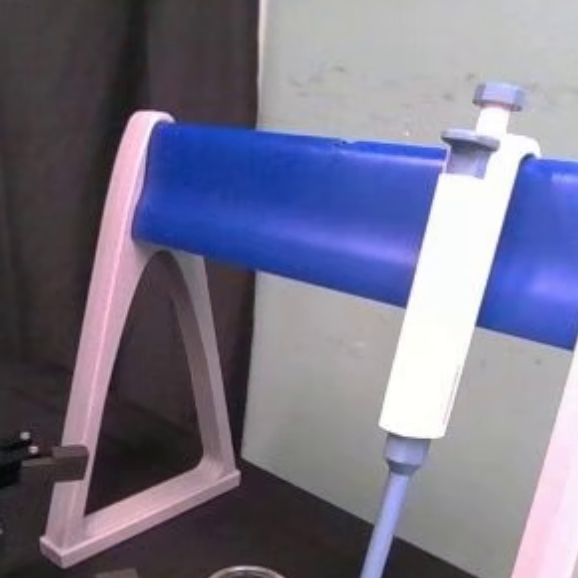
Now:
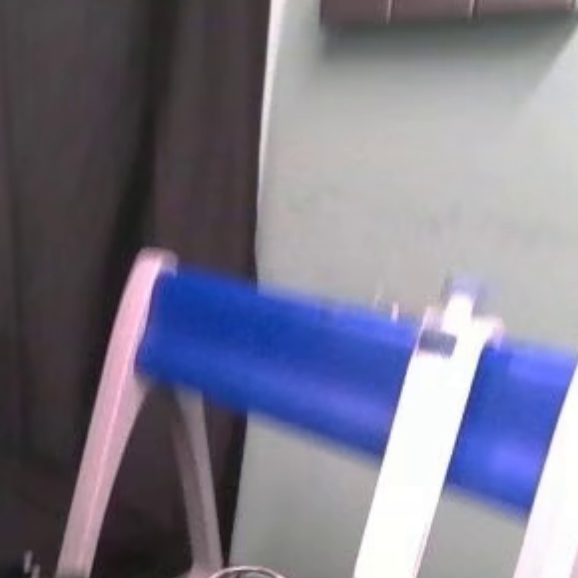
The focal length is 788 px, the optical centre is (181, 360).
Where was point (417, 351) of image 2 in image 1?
[447, 168]
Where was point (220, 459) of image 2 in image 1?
[227, 354]
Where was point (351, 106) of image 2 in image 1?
out of view
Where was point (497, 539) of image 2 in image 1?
[514, 426]
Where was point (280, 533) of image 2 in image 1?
[289, 434]
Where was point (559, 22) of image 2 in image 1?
out of view
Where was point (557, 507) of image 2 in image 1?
out of view
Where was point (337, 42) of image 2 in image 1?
out of view
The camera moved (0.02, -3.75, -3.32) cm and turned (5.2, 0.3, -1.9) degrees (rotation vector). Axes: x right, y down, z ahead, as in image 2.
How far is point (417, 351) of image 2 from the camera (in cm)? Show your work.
In image 1: (447, 168)
Lens distortion: small
Without the rotation = (447, 168) rotated by (-5.2, -0.3, 1.9) degrees = (443, 251)
Shift in y = 251 - 351 = -100 px
Pixels from centre = 251 - 360 = -109 px
Depth = (focal length * move down - pixels from centre * move ahead) / shift = (788 * (-3.75) - (-109) * (-3.32)) / (-100) = (-2955 - 361.88) / (-100) = -3316.88 / (-100) = 33.2 cm
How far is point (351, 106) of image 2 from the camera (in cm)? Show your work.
In image 1: out of view, so can't triangulate
Depth ~ 84.4 cm
